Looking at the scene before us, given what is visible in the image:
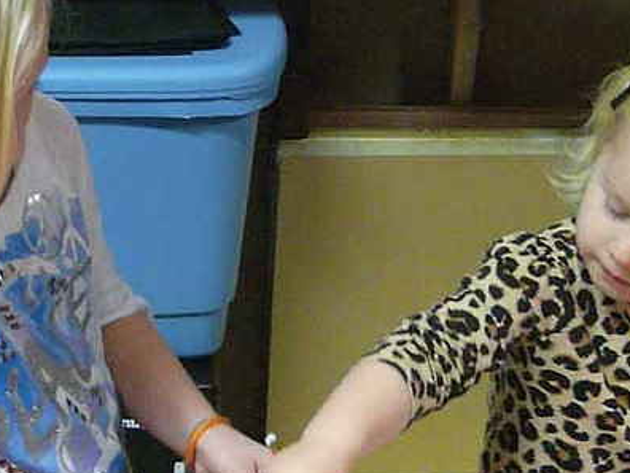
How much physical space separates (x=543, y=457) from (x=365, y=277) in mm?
1043

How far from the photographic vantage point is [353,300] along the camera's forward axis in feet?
7.76

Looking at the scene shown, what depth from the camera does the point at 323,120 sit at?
7.47 feet

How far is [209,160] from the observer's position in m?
1.85

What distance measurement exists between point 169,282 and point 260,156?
45 centimetres

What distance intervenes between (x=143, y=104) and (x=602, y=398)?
78 centimetres

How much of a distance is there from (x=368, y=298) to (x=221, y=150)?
609 mm

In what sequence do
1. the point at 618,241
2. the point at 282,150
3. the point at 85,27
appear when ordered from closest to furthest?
the point at 618,241 < the point at 85,27 < the point at 282,150

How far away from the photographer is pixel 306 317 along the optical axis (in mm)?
2365

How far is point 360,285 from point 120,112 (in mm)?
702

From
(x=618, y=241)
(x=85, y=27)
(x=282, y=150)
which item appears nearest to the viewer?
(x=618, y=241)

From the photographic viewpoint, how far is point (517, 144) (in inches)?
91.1

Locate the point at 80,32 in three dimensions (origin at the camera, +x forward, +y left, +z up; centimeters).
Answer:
(182, 31, 27)

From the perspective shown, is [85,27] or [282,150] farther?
[282,150]

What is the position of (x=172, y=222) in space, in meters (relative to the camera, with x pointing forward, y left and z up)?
(1.89, 0.20, 0.02)

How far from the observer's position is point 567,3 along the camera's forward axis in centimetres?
236

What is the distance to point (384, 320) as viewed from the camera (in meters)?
2.40

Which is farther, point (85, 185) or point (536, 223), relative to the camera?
point (536, 223)

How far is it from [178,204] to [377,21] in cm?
63

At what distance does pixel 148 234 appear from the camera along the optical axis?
1.89 metres

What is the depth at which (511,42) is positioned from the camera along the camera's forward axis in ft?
7.81

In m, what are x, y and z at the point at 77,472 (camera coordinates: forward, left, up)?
(1.23, 0.22, -0.22)

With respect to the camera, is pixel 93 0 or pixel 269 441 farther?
pixel 93 0
